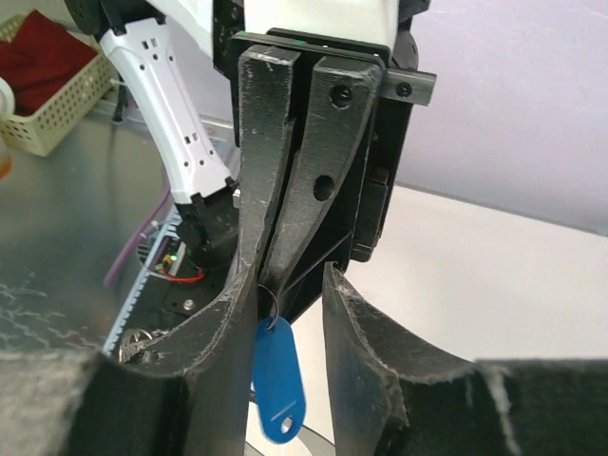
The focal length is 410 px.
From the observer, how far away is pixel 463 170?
31.12 inches

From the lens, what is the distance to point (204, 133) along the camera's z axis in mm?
470

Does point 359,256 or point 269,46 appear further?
point 359,256

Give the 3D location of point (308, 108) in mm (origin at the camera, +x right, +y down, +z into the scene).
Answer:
(2, -44, 151)

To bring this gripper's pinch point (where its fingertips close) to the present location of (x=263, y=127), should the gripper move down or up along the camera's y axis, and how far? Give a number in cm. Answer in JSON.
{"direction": "up", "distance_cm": 5.4}

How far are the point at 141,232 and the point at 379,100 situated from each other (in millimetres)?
517

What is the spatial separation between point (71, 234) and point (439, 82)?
61.3cm

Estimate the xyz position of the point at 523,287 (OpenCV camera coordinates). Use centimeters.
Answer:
(35.7, 9.7, 67.1)

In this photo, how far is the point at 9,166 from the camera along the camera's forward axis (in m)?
0.614

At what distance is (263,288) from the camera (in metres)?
0.155

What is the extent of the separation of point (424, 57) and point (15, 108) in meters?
0.673

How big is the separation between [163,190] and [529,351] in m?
0.612

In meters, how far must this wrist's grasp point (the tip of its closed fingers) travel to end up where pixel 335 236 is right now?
0.042

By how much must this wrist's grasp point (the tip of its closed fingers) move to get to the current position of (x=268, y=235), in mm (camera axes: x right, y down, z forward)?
(-8, -14, 7)

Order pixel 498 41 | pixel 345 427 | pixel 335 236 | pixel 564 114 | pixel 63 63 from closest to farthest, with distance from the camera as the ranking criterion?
pixel 345 427
pixel 335 236
pixel 498 41
pixel 564 114
pixel 63 63

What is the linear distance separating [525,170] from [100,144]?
2.529 ft

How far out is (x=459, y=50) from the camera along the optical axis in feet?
2.046

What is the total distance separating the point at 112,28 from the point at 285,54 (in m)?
0.341

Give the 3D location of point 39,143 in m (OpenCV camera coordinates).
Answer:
(-0.419, -0.133, 0.634)

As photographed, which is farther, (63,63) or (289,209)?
(63,63)

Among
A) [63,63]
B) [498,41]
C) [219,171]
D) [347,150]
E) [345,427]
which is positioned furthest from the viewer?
[63,63]

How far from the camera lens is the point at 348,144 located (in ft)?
0.472

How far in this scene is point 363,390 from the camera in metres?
0.068

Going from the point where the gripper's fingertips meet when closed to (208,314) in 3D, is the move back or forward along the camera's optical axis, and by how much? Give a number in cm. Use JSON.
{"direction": "back", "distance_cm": 5.3}

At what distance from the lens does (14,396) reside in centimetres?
3.1

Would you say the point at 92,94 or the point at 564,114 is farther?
the point at 92,94

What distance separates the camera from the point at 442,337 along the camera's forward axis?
589 millimetres
